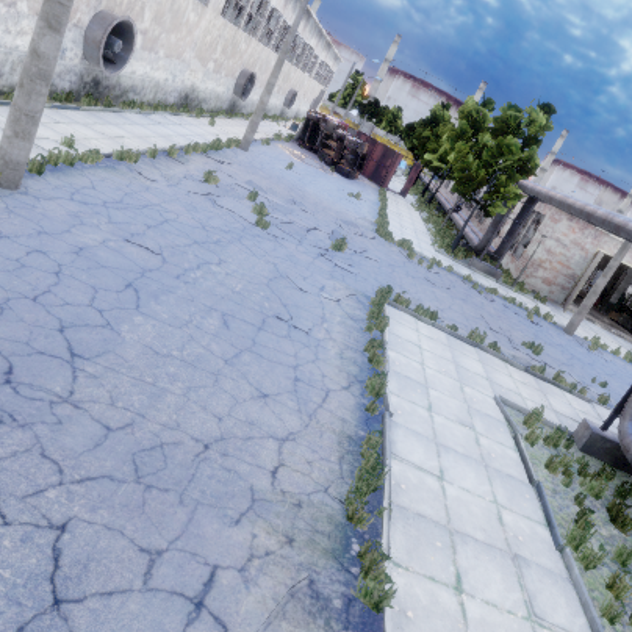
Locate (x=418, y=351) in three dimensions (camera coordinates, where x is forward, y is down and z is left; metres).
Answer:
(12.30, 0.83, -2.60)

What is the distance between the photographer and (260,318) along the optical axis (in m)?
10.2

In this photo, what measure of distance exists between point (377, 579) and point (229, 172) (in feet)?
55.9

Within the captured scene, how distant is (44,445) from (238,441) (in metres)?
2.16

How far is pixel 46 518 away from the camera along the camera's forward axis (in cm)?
497

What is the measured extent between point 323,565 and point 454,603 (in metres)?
1.68

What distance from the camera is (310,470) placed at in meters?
6.93

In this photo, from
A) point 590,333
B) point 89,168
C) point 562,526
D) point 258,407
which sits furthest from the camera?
point 590,333

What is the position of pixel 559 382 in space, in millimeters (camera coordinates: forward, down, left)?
(14862, 2030, -7568)

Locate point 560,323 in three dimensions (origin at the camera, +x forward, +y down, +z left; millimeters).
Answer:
(24004, 322, -12420)

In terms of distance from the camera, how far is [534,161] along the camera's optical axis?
2477 centimetres

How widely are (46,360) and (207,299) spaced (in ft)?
11.6

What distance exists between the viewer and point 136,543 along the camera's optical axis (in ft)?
16.7

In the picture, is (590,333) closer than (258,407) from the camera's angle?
No

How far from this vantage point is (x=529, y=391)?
43.5 ft

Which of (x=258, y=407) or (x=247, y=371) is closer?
(x=258, y=407)

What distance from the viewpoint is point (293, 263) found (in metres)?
13.9

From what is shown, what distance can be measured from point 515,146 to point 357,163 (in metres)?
12.7

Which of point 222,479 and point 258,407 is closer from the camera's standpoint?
point 222,479

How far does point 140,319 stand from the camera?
8.34 metres

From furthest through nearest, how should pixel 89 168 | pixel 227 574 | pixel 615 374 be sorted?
1. pixel 615 374
2. pixel 89 168
3. pixel 227 574

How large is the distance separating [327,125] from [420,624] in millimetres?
36131

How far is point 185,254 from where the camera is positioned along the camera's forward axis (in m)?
11.3
